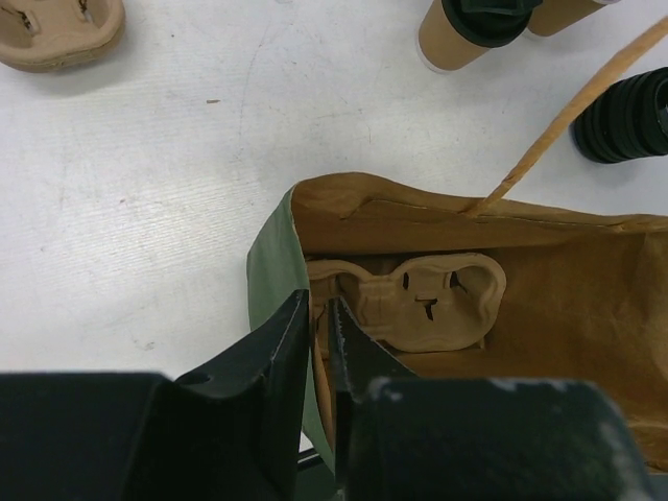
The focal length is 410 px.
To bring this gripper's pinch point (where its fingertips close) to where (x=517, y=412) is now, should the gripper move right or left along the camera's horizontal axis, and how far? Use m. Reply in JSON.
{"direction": "right", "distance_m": 0.019}

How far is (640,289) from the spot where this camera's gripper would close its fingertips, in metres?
0.21

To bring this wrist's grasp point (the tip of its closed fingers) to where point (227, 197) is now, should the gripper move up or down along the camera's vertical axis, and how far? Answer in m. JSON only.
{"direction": "up", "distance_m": 0.071}

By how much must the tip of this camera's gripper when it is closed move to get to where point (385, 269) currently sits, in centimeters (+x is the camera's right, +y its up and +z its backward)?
(5.4, 0.4, -22.3)

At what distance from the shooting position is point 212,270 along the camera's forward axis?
0.38 metres

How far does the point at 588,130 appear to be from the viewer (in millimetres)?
469

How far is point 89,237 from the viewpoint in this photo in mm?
352

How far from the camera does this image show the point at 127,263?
1.179ft

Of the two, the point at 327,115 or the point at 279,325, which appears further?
the point at 327,115

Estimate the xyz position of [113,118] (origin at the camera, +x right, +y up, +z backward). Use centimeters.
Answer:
(-19.4, 12.1, -36.1)

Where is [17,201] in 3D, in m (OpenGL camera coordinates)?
(-0.263, 0.044, -0.339)

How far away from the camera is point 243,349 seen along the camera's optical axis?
9.2 cm

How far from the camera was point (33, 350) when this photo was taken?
13.28 inches

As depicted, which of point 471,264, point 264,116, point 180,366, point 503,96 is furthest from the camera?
point 503,96

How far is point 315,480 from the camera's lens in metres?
0.40

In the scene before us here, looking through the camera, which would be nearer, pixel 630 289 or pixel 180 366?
pixel 630 289

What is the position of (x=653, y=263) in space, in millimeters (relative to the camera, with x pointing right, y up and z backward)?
(185, -5, -233)

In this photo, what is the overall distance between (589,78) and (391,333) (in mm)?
415

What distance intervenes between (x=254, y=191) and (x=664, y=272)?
316mm

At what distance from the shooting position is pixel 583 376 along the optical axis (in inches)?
10.93

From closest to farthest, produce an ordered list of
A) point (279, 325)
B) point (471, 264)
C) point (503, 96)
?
point (279, 325) → point (471, 264) → point (503, 96)

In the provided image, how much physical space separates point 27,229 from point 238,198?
176mm

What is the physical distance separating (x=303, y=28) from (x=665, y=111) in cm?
38.0

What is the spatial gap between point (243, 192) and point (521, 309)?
266mm

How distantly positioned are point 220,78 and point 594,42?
465 millimetres

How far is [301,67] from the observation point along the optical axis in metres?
0.41

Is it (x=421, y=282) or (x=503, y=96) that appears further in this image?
(x=503, y=96)
